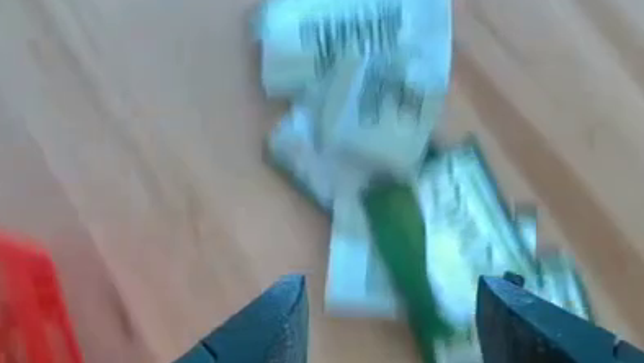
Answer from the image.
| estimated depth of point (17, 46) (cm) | 21 |
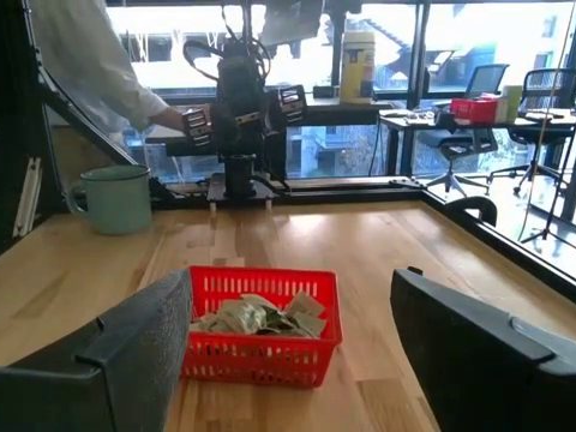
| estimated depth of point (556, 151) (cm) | 273 |
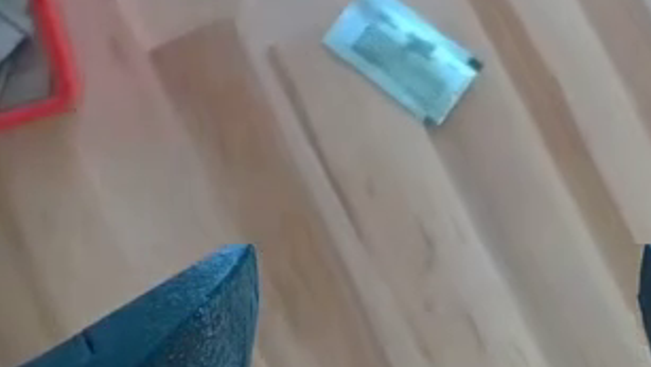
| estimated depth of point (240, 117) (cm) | 29 |
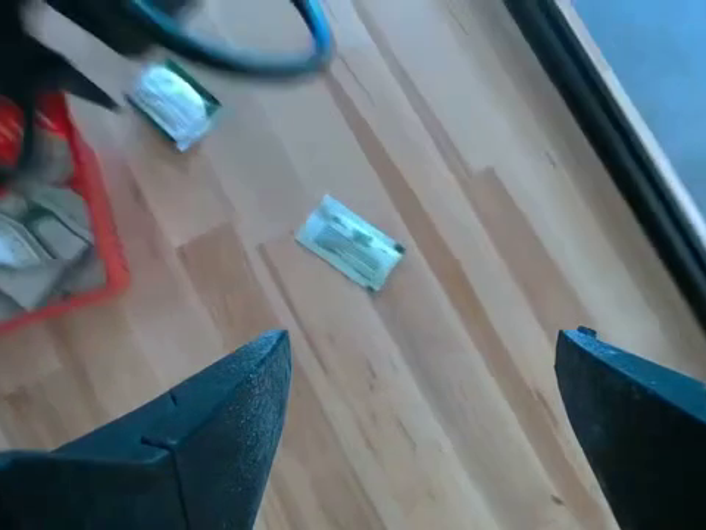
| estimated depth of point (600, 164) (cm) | 31 |
